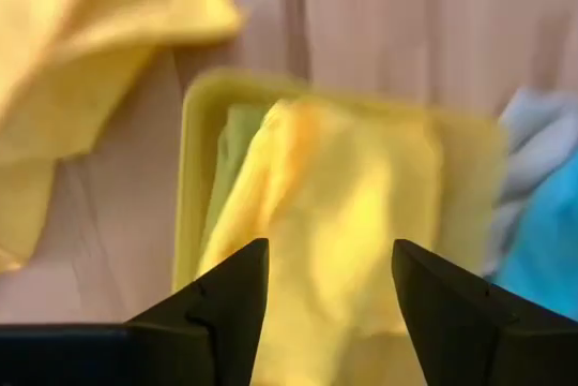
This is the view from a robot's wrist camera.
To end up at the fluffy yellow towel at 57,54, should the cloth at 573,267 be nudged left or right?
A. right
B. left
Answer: B
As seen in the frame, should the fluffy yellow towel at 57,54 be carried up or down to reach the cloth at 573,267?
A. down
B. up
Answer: A
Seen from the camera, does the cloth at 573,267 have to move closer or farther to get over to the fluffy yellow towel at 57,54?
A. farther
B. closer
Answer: B
